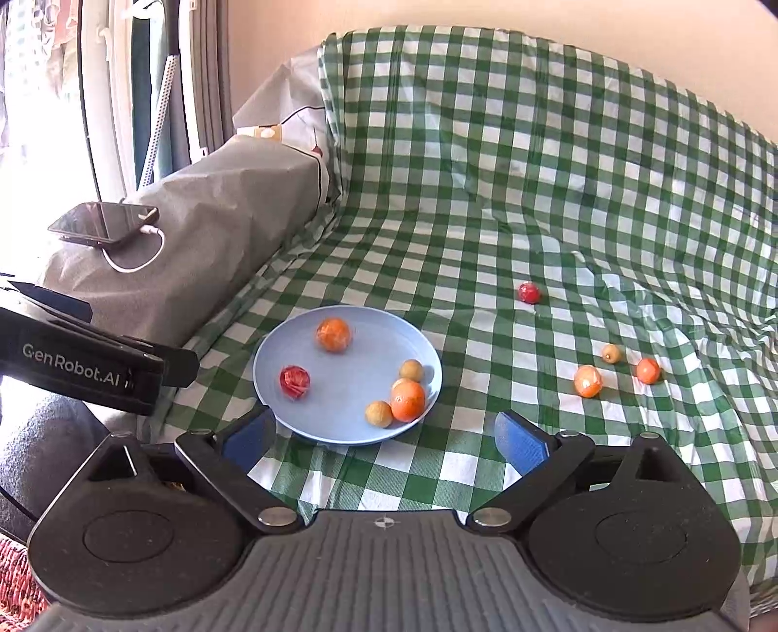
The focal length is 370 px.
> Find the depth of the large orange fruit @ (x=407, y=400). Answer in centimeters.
32.9cm
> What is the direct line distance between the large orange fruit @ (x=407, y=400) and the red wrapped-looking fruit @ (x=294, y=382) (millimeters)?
114mm
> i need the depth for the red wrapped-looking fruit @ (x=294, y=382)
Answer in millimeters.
354mm
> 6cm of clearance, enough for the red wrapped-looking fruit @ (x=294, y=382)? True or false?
true
